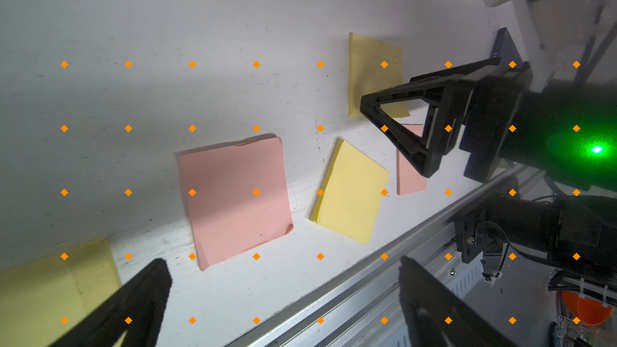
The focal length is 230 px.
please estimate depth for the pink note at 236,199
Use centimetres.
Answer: 17 cm
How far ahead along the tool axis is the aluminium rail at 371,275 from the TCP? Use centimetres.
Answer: 10 cm
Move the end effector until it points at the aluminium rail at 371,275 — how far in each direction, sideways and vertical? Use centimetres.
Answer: Right: 9 cm, down: 15 cm
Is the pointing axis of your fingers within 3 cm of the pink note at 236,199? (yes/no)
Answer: No
